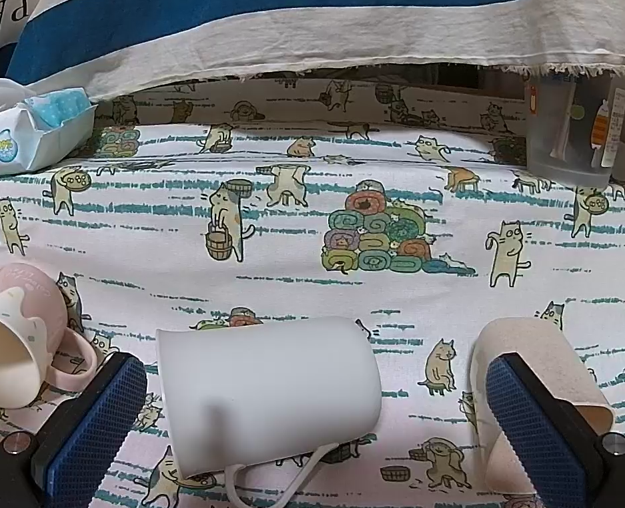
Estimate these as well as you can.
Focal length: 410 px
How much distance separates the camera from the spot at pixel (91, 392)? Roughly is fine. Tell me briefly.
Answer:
9 centimetres or so.
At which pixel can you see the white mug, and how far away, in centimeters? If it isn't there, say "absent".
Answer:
(268, 394), 19 centimetres
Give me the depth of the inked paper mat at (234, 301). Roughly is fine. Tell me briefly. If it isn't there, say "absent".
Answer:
absent
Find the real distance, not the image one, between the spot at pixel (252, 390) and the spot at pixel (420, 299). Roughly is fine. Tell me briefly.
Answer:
Close to 15 centimetres.
